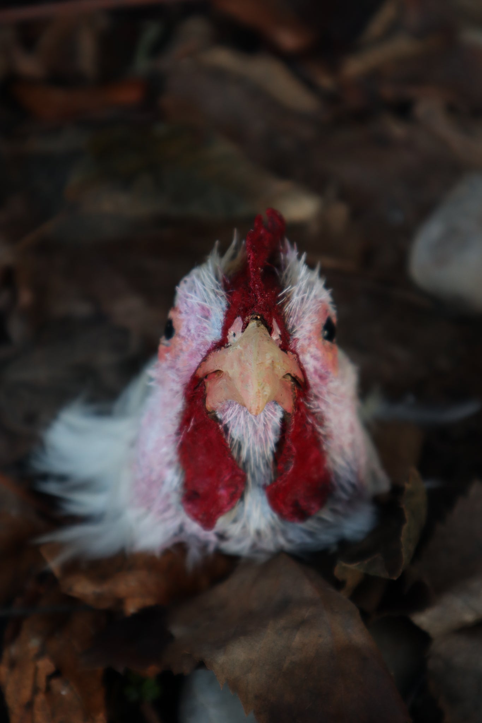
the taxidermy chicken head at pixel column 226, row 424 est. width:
61 mm
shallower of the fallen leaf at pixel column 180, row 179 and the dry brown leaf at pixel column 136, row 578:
the dry brown leaf
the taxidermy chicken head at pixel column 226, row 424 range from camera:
213 mm
